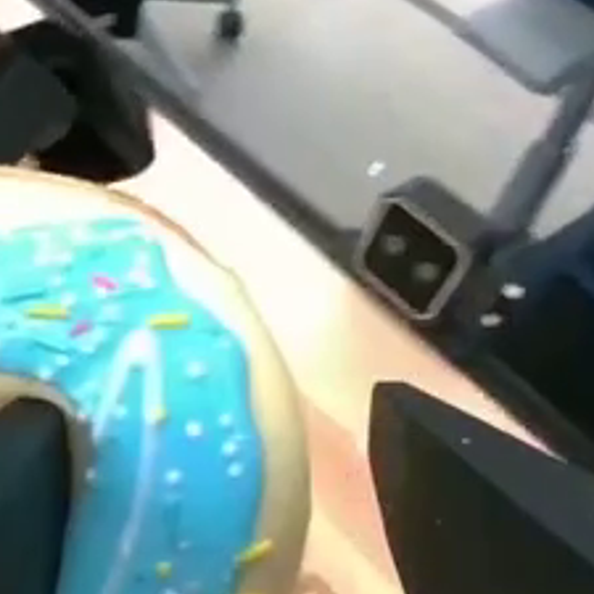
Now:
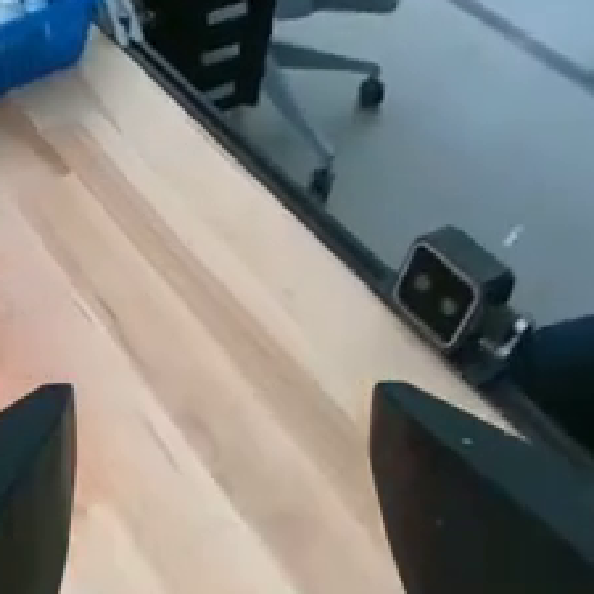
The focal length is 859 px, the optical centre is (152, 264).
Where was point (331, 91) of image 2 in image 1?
[190, 22]
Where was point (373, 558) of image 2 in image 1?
[379, 592]
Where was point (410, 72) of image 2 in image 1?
[268, 3]
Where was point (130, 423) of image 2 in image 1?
hidden
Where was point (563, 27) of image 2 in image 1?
out of view
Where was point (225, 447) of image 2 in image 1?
hidden
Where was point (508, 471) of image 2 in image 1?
on the gripper
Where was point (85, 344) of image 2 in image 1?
out of view
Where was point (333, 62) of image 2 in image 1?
out of view
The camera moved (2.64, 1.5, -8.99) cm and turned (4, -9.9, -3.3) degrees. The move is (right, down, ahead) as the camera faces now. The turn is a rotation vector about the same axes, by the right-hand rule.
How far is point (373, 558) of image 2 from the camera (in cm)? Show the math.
In image 1: (379, 592)
Lens distortion: small
With the camera's turn undone = (379, 592) rotated by (-4, 9.9, 3.3) degrees = (534, 705)
Shift in x = 534 - 373 = 161 px
Pixels from centre = 534 - 152 = 382 px
Depth = (focal length · move right - pixels from centre · move ahead) / shift = (859 · 2.64 - 382 · (-8.99)) / 161 = (2267.76 - (-3434.18)) / 161 = 5701.94 / 161 = 35.4 cm
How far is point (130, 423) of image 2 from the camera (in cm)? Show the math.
In image 1: hidden, so can't triangulate
Estimated depth ≈ 39.7 cm
